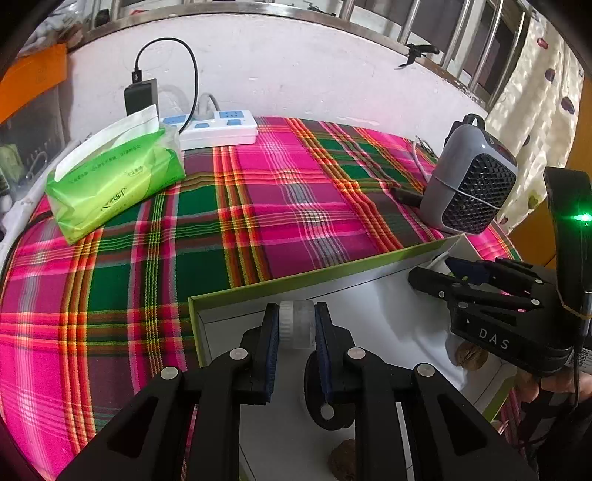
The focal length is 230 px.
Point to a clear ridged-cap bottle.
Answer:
(297,326)

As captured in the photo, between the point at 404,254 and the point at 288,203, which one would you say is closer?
the point at 404,254

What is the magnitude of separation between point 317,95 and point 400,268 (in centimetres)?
36.6

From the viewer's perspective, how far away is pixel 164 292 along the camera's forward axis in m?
0.130

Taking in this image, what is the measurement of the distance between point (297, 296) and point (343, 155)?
0.798 ft

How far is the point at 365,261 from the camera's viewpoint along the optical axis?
136 mm

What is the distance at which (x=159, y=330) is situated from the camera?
114 mm

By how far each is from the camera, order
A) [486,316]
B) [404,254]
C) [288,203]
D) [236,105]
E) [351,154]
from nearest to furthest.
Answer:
[486,316], [404,254], [288,203], [351,154], [236,105]

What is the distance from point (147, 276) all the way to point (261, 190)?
0.129 m

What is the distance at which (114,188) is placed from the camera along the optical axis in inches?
5.68

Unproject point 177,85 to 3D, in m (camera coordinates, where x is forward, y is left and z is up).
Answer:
(0.276, 0.204, 0.287)

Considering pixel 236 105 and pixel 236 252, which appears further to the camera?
pixel 236 105

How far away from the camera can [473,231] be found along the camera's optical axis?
222mm

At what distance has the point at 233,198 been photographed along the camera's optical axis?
0.194 m

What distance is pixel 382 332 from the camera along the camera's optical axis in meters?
0.143

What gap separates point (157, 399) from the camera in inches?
1.96

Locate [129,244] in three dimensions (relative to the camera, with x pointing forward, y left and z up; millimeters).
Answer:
(144, 130, 6)

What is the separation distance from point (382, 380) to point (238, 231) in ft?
0.471
